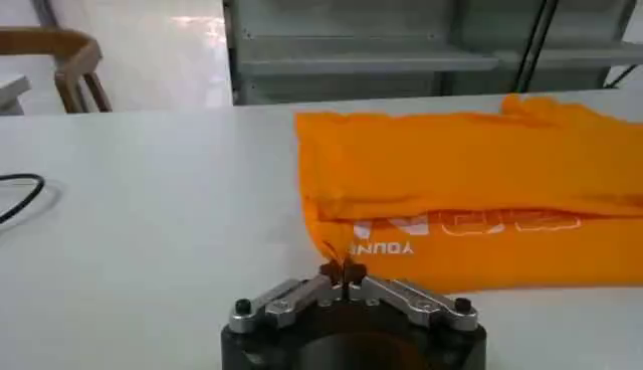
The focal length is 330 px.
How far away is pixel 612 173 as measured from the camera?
33.8 centimetres

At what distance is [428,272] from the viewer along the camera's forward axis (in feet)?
0.73

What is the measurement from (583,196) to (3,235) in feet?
1.57

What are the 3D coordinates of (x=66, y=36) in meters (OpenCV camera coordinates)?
(-0.908, -0.541, 1.167)

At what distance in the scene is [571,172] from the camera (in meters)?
0.34

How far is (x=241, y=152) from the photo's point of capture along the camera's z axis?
1.195 feet

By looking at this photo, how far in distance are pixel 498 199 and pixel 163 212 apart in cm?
28.7

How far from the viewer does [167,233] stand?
252 millimetres

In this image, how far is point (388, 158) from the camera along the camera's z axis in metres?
0.35

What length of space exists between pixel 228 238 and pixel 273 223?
3.7cm

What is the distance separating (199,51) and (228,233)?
1427 millimetres

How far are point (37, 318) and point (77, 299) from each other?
0.02 meters

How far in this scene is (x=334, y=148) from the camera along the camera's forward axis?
1.182ft

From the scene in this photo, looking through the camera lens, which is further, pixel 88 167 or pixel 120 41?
pixel 120 41

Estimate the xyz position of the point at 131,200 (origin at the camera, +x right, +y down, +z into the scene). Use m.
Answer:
(-0.166, 0.010, 0.286)

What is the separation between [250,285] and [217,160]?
0.17 metres

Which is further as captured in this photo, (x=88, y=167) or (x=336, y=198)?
(x=88, y=167)

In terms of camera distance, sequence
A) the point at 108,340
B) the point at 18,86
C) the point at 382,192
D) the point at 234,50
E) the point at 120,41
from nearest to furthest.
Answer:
the point at 108,340
the point at 382,192
the point at 18,86
the point at 234,50
the point at 120,41

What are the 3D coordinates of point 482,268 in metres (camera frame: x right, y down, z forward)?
(0.110, 0.055, 0.226)

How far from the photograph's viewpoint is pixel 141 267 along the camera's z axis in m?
0.22

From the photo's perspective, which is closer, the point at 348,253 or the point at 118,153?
the point at 348,253

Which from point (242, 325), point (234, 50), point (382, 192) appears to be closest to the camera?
point (242, 325)

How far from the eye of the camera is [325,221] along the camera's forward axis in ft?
0.84
